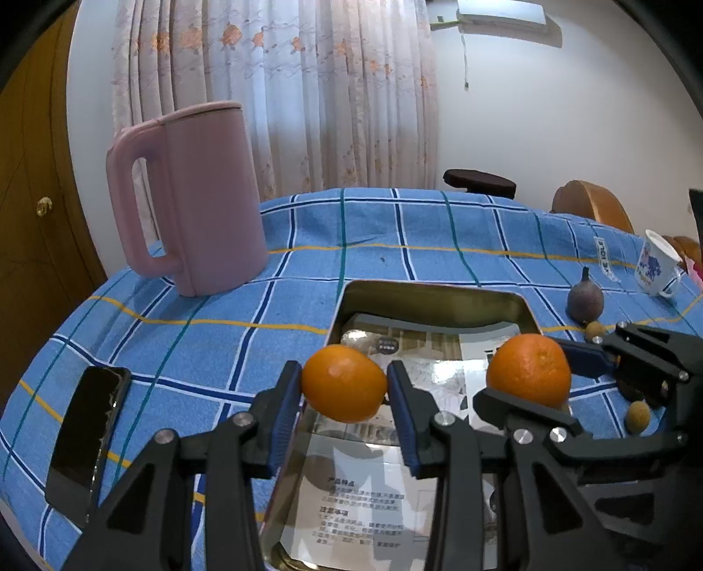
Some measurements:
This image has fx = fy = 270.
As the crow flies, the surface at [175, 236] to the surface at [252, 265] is 10.0 cm.
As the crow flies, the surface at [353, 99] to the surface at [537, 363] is 150.2 cm.
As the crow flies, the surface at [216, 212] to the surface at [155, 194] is 7.4 cm.
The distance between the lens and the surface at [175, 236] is 24.0 cm.
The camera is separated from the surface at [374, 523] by 10.4 cm.
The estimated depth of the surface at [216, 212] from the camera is 24.9 cm.
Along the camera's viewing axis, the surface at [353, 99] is 112.8 cm out.
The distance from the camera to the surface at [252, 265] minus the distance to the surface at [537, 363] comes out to 21.2 cm.
